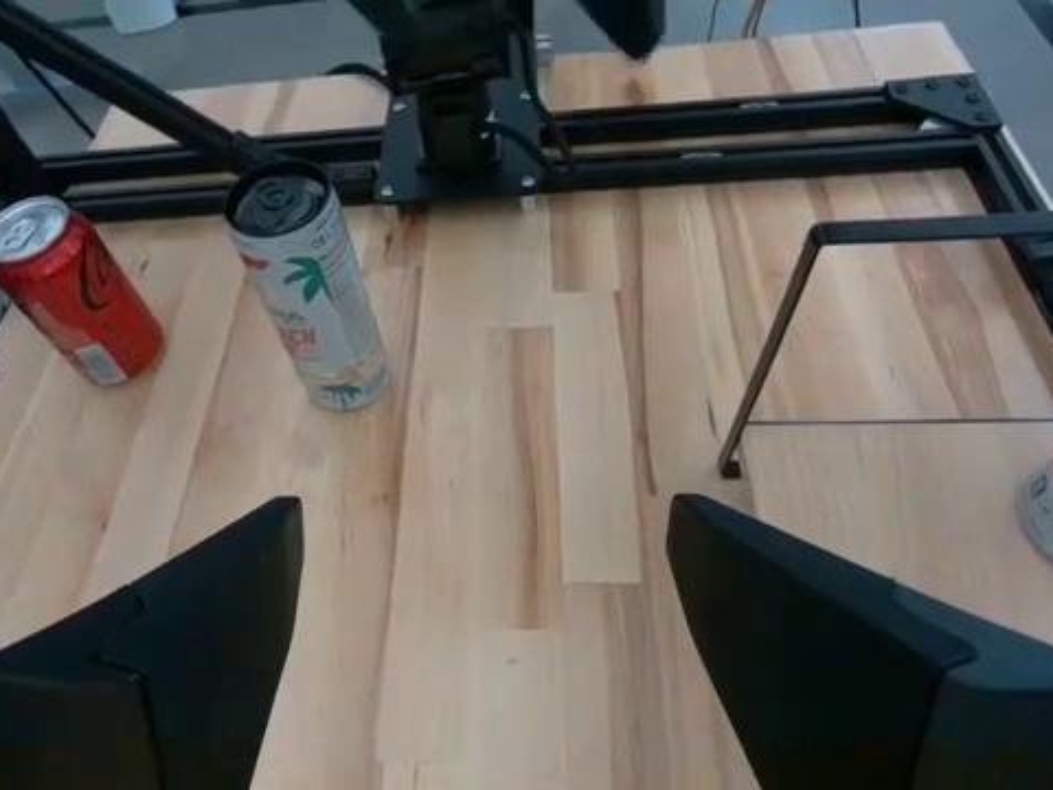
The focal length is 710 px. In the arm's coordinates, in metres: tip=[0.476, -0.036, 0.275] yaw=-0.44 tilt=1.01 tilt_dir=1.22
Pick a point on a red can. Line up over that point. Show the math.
Red can: at (71, 286)
Where the gripper would land: below the image
Error right in the image ≈ -0.259 m
Error up in the image ≈ 0.266 m
Image right, in the arm's axes = (cos(yaw), sin(yaw)) = (cos(-0.44), sin(-0.44)) = (0.905, -0.426)
Image up, in the arm's axes = (-sin(yaw), cos(yaw)) = (0.426, 0.905)
Move = error right × image right + error up × image up = -0.259 × (0.905, -0.426) + 0.266 × (0.426, 0.905) = (-0.121, 0.351) m
New position = tip + move = (0.476, -0.036) + (-0.121, 0.351) = (0.355, 0.315) m
Length of the move = √((-0.121)² + 0.351²) = 0.371 m
Lined up to begin with (within 0.02 m)? 0.371 ≥ 0.02, so no
